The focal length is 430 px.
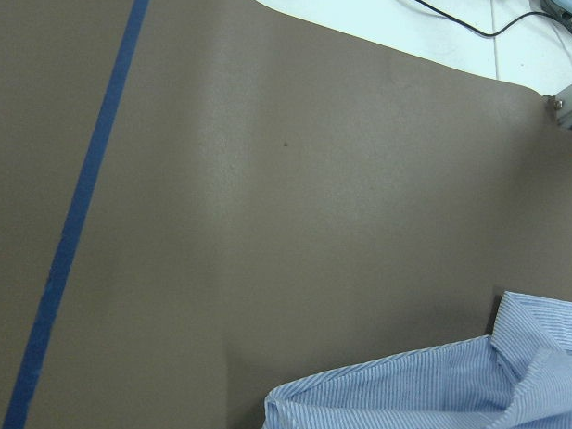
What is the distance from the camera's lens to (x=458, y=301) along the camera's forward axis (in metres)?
0.310

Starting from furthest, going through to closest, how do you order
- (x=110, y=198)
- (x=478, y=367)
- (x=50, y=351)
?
(x=478, y=367) → (x=110, y=198) → (x=50, y=351)

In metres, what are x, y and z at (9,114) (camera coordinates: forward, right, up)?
(0.263, -0.168, 0.061)

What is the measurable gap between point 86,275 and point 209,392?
0.096 metres

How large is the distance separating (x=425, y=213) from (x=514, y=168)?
105 mm

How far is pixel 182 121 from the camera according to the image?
293 millimetres

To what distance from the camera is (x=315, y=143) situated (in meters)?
0.318

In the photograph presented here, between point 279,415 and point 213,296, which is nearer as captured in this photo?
point 279,415

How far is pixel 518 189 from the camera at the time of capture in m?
0.359

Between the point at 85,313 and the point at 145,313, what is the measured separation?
0.103 ft

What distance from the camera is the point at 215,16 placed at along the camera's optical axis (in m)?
0.328

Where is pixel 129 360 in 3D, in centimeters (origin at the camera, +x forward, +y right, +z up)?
(23.9, -8.7, -8.1)

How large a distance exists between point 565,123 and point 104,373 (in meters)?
0.422

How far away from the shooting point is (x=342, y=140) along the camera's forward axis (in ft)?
1.068

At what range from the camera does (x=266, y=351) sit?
261 millimetres

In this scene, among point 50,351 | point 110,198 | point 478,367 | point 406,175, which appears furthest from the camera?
point 406,175

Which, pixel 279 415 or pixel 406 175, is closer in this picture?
pixel 279 415

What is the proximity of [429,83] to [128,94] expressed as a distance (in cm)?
24.4

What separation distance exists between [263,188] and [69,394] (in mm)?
164

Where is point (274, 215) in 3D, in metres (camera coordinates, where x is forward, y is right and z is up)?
(0.291, -0.007, -0.001)

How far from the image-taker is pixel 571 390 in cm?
27.6

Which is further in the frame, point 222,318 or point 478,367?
point 478,367

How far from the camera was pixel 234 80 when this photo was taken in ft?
1.034
